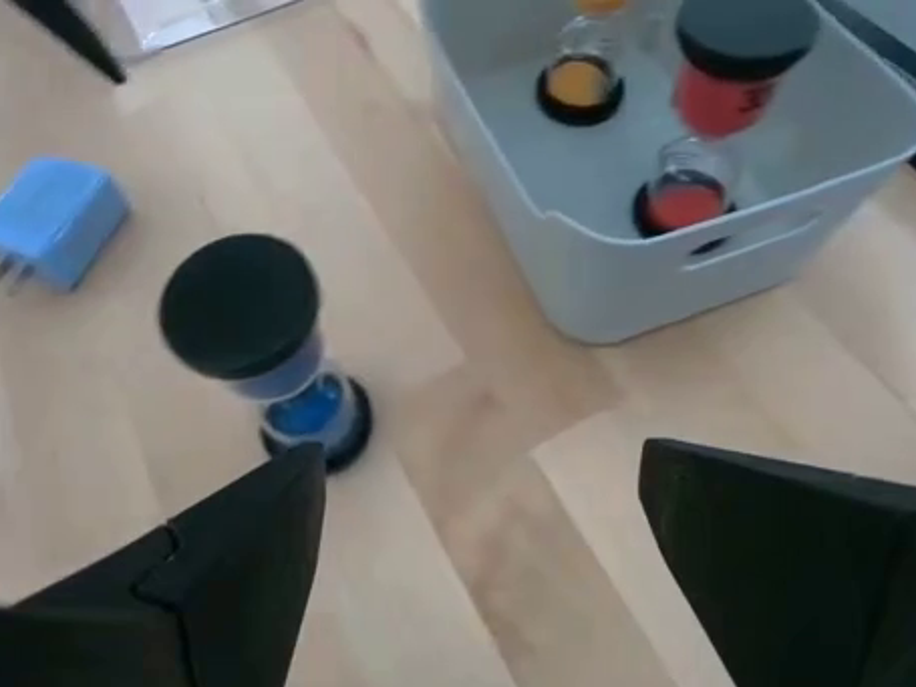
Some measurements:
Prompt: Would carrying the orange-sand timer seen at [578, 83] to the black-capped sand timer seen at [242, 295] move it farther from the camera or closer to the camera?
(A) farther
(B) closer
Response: (B)

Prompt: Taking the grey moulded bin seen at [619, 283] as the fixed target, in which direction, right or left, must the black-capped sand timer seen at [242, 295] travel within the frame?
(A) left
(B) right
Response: (B)

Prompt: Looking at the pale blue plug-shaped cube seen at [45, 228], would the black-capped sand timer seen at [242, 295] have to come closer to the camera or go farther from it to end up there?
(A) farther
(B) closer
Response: (A)

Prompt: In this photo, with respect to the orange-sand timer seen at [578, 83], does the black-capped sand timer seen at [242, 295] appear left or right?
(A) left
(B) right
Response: (A)

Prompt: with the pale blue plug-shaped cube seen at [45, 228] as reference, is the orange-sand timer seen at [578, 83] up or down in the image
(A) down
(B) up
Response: (B)

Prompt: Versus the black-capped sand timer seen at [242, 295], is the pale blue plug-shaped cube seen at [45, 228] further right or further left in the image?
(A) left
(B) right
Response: (A)

